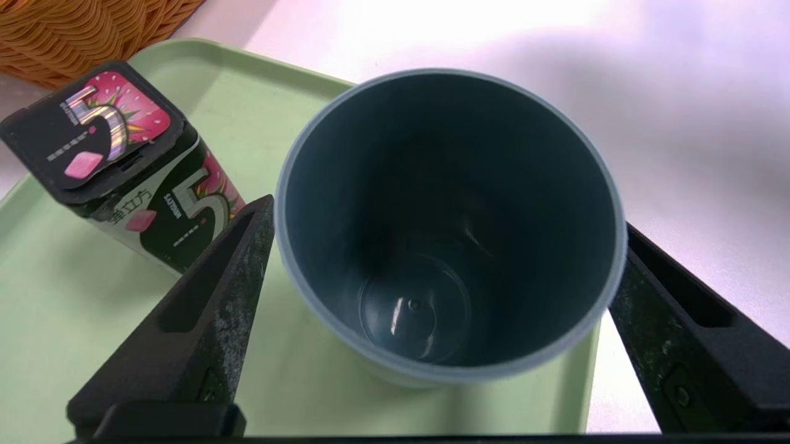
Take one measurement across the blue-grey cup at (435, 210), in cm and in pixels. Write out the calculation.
True span ~ 6.8 cm
Edge pixels: (326, 106), (574, 344)
Apparent span = sqrt((574 - 326)**2 + (344 - 106)**2) = 344 px
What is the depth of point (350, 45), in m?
0.25
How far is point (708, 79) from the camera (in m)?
0.24
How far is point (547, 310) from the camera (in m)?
0.10
